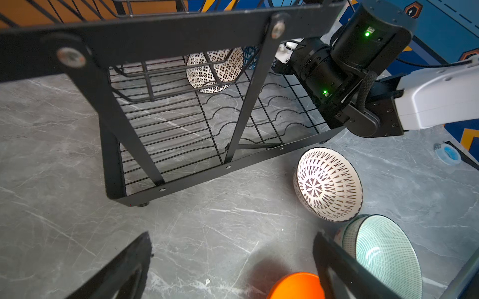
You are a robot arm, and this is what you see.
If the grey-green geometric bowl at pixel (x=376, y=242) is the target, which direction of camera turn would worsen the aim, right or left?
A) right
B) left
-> B
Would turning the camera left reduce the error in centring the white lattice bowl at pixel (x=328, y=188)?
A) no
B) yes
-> A
